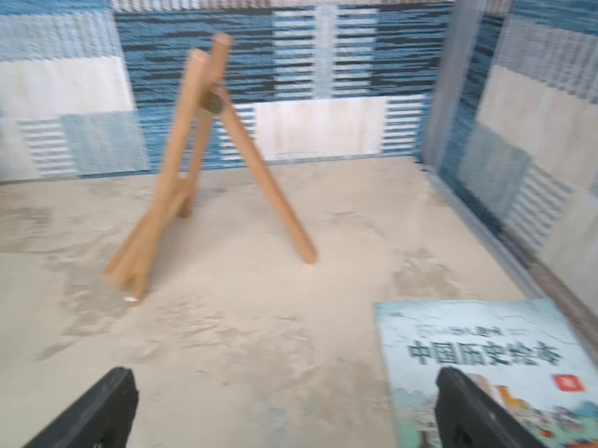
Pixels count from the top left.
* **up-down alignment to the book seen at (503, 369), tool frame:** 18.3 centimeters down.
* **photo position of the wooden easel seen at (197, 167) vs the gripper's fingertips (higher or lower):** Higher.
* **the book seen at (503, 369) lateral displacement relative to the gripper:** 20.7 centimeters right.
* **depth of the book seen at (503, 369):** 31.0 centimeters.
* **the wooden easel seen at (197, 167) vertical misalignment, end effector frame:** 7.2 centimeters down.
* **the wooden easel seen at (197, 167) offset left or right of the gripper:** 12.4 centimeters left.
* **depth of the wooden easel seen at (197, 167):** 45.3 centimeters.
